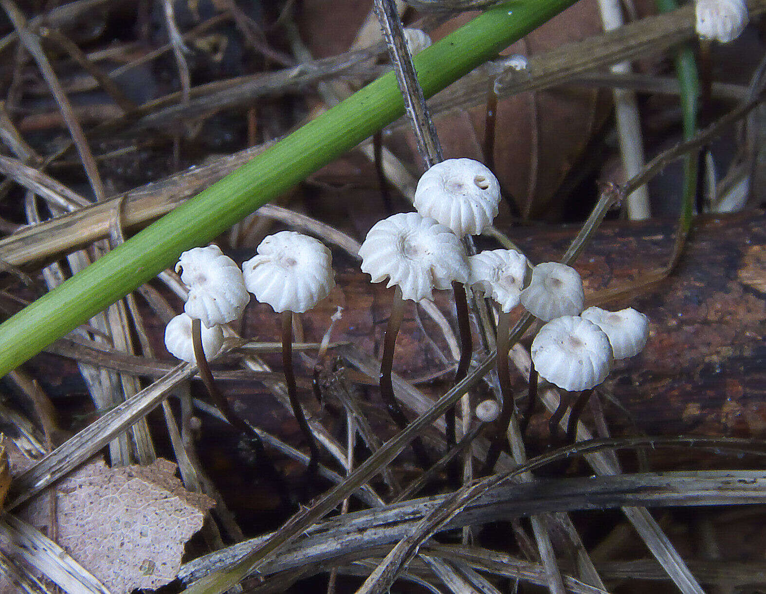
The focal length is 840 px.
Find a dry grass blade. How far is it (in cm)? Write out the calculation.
Location: (95, 436)
Opposite edges: (6, 506), (193, 365)
Size in pixels = sqrt((193 - 6)^2 + (506 - 365)^2) = 234 px
Real size ≈ 2.1 cm
Depth = focal length * real size / size in pixels = 840 * 2.1 / 234 = 7.5 cm
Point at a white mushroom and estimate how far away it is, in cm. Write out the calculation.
Location: (290, 293)
Opposite edges: (285, 231), (309, 472)
Size in pixels = sqrt((309 - 285)^2 + (472 - 231)^2) = 242 px
Real size ≈ 1.8 cm
Depth = focal length * real size / size in pixels = 840 * 1.8 / 242 = 6.2 cm
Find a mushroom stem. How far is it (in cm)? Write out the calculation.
Location: (460, 373)
Opposite edges: (452, 480), (464, 285)
Size in pixels = sqrt((464 - 452)^2 + (480 - 285)^2) = 195 px
Real size ≈ 1.7 cm
Depth = focal length * real size / size in pixels = 840 * 1.7 / 195 = 7.3 cm
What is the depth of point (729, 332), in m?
0.080
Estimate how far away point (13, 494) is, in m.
0.074
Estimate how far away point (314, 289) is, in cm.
6.3
